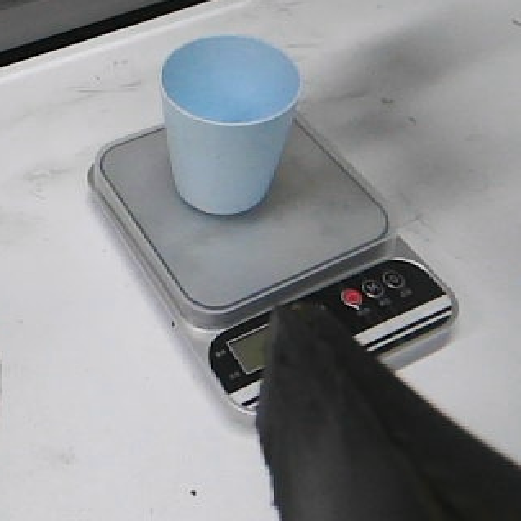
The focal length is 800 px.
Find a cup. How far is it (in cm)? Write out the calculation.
Pixel: (230, 87)
Endpoints: (230, 36), (230, 213)
Apparent span = 213 - 36 = 177 px
Real span ≈ 9.9 cm
Depth = focal length × real span / apparent span = 800 × 9.9 / 177 = 44.7 cm
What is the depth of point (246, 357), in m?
0.414
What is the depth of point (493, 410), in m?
0.416
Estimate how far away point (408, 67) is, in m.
0.619
